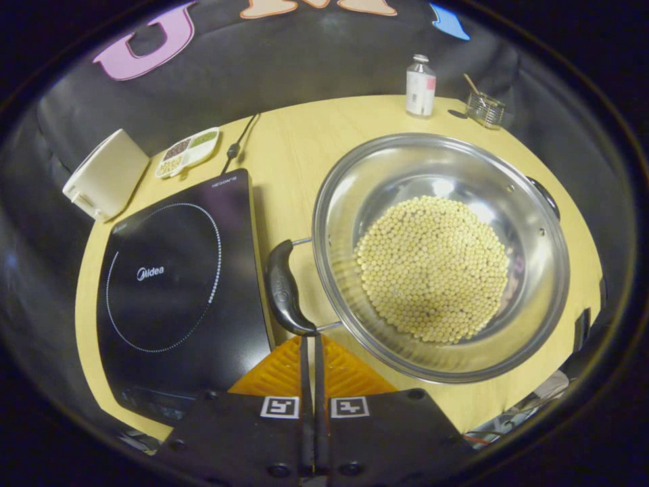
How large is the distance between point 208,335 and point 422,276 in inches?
8.37

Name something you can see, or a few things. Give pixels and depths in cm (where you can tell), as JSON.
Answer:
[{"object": "small bottle", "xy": [420, 86]}, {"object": "black induction cooktop", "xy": [180, 277], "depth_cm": 17.3}, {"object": "glass jar", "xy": [484, 109]}, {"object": "steel pot", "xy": [441, 258], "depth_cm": 21.3}]

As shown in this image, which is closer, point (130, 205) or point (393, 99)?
point (130, 205)

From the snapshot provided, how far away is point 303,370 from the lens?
3.62 inches

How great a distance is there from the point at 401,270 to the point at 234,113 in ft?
1.749

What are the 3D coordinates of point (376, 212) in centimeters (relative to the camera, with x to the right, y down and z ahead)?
(5.8, -3.9, 23.3)

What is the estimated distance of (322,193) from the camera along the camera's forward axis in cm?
18.5

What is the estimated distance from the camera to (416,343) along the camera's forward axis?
0.542ft

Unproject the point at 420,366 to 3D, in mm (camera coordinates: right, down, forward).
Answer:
(69, 97, 118)

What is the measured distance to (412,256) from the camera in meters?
0.219

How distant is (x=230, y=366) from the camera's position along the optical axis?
0.438ft

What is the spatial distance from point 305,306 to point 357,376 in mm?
123

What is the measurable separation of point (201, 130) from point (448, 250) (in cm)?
59.9

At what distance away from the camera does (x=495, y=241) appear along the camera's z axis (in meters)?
0.206

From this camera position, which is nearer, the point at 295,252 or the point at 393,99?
the point at 295,252

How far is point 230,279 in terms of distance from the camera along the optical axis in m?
0.172

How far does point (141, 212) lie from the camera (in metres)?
0.222

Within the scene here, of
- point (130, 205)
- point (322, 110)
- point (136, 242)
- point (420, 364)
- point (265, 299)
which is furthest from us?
point (322, 110)
